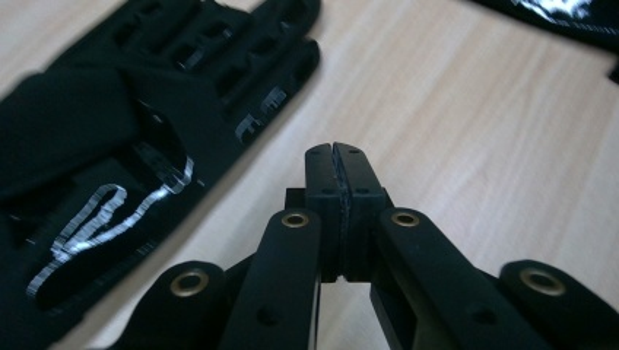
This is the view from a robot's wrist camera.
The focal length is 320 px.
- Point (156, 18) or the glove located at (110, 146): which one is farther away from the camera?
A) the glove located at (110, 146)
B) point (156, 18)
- B
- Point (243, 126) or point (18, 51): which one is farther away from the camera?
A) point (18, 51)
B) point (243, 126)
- A
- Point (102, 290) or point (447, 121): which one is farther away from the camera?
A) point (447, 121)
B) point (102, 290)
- A
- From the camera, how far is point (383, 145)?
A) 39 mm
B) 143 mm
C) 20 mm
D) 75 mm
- B
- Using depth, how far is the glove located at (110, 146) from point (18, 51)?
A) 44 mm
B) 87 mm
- B
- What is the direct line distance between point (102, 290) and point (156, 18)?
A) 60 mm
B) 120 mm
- B
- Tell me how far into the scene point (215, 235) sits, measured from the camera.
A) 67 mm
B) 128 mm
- B
